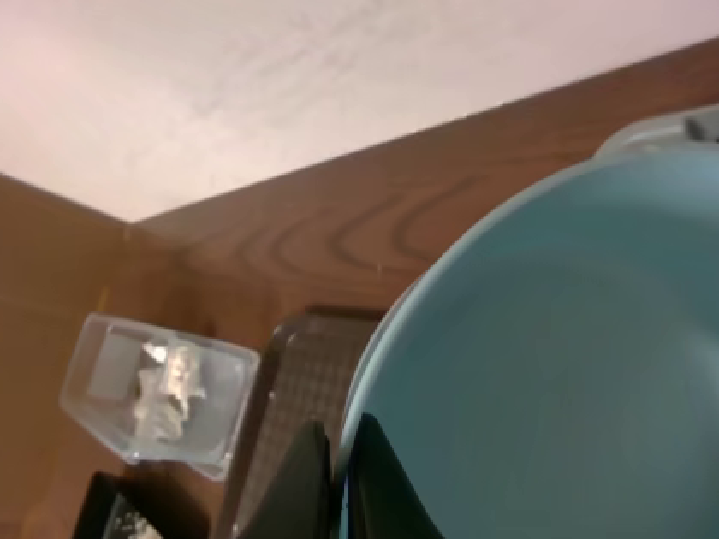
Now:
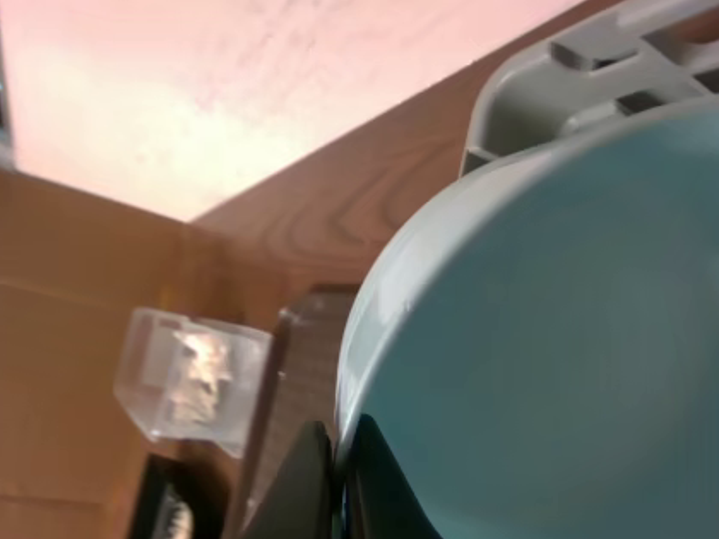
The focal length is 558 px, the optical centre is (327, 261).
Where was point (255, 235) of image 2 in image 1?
[229, 246]
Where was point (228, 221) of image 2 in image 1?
[190, 227]
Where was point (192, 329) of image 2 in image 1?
[165, 341]
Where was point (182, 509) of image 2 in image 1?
[138, 532]
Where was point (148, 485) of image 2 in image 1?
[90, 505]
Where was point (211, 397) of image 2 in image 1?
[180, 414]
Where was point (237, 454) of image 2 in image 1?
[216, 476]
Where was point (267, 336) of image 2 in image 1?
[253, 354]
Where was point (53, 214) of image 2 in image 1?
out of view
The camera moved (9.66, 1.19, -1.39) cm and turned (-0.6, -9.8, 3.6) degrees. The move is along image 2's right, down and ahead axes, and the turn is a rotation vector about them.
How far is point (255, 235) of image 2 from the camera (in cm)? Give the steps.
In image 1: (229, 246)
Lens distortion: small
Without the rotation = (229, 246) rotated by (0.6, 9.8, -3.6) degrees = (324, 244)
Shift in x = 324 − 255 = 69 px
Pixels from centre = 324 − 327 = -3 px
Depth = (focal length × move right − pixels from centre × move ahead) / shift = (558 × 9.66 − (-3) × (-1.39)) / 69 = (5390.28 − 4.17) / 69 = 5386.11 / 69 = 78.1 cm
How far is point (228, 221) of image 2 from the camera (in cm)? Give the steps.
In image 1: (190, 227)
Lens distortion: small
Without the rotation = (190, 227) rotated by (0.6, 9.8, -3.6) degrees = (286, 228)
Shift in x = 286 − 228 = 58 px
Pixels from centre = 286 − 327 = -41 px
Depth = (focal length × move right − pixels from centre × move ahead) / shift = (558 × 9.66 − (-41) × (-1.39)) / 58 = (5390.28 − 56.99) / 58 = 5333.29 / 58 = 92.0 cm
